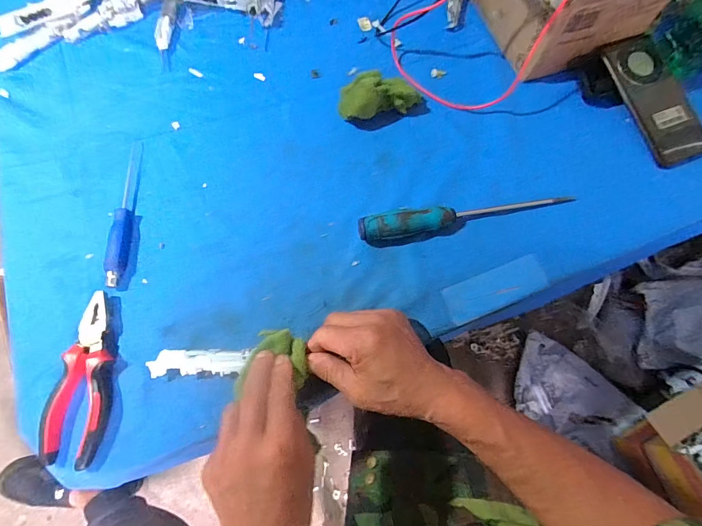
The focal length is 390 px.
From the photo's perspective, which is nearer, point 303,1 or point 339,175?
point 339,175

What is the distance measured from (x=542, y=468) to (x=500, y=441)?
36 mm

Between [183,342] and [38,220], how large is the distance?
0.24 metres

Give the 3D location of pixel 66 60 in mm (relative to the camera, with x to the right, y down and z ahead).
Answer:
(-396, -282, 538)

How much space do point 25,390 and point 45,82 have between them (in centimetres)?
41.0

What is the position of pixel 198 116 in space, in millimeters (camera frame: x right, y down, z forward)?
(-199, -191, 504)

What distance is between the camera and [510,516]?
0.42 metres

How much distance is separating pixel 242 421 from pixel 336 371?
8.9cm

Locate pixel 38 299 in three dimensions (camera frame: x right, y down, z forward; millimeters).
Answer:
(-335, 40, 415)

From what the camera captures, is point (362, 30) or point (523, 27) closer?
point (523, 27)

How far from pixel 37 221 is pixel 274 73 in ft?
1.12

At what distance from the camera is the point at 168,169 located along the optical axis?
0.47 metres

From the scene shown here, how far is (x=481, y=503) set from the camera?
433mm

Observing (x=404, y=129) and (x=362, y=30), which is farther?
(x=362, y=30)

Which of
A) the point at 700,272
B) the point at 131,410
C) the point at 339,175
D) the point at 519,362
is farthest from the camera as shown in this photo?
the point at 519,362

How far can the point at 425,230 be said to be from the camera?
41.9cm

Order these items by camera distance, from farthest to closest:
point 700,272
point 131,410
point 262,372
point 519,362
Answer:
1. point 519,362
2. point 700,272
3. point 131,410
4. point 262,372

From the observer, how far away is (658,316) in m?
0.87

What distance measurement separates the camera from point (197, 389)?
1.237 ft

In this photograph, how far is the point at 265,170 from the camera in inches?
18.59

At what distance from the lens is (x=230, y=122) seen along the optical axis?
0.50 metres

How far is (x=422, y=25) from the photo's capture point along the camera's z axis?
55.5 centimetres

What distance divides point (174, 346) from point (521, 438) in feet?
1.09
